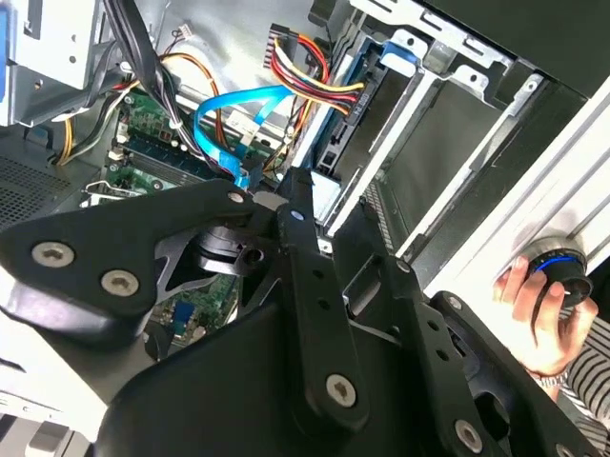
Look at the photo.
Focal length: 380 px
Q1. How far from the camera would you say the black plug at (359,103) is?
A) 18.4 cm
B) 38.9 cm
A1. A

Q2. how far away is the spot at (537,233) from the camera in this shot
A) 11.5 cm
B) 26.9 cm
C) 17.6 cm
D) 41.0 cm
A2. D

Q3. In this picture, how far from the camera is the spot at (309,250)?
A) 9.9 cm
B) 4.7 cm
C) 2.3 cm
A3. A

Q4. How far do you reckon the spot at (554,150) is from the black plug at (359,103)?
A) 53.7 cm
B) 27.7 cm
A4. B

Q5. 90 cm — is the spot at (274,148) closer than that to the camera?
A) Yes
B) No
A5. A

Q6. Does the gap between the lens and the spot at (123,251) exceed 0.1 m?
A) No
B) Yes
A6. A

